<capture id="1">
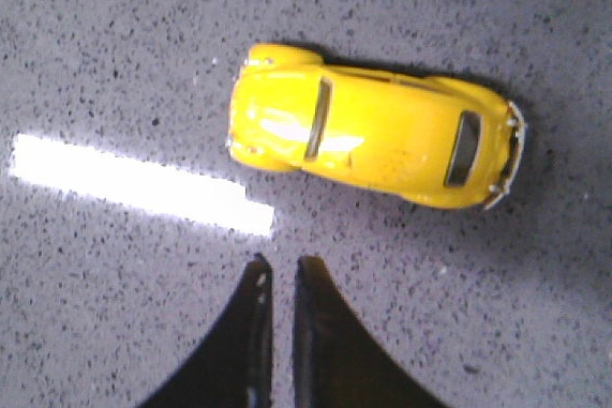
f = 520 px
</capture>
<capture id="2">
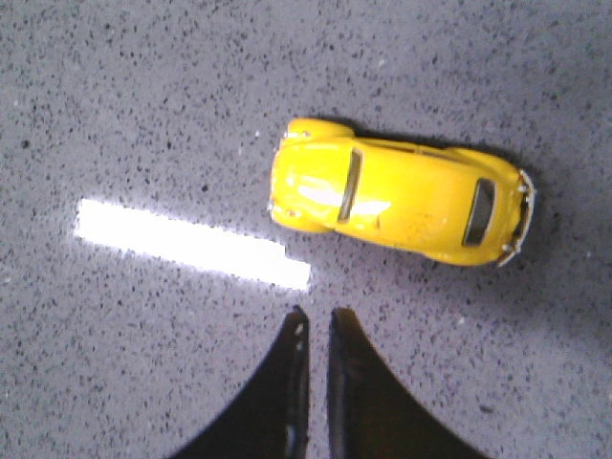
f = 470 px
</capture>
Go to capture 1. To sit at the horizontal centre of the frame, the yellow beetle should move left.
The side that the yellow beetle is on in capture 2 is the right.
